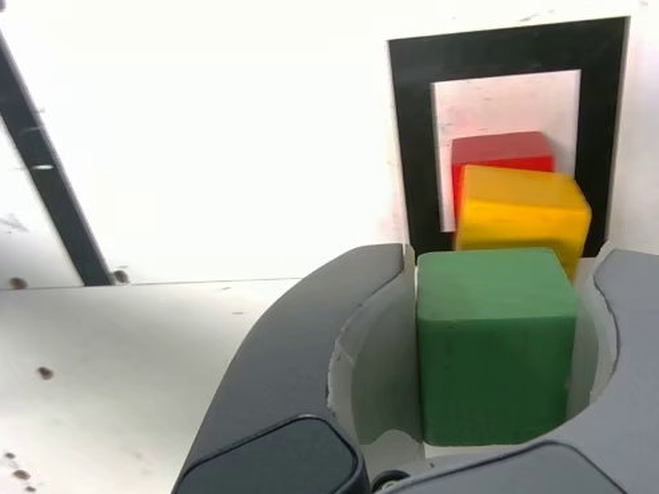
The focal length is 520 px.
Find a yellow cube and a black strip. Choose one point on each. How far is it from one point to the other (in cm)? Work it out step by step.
Yellow cube: at (512, 207), depth ≈ 16.6 cm
Black strip: at (590, 47), depth ≈ 21.2 cm
Offset in the image plane ≈ 8.5 cm
Depth offset = 21.2 - 16.6 = 4.6 cm
Total distance = sqrt(offset in the image plane^2 + depth offset^2) = sqrt(8.5^2 + 4.6^2) = 9.7 cm
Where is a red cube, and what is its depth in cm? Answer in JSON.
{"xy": [524, 150], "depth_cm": 20.7}
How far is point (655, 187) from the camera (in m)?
0.24
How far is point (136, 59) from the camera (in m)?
0.23
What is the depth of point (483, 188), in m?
0.18
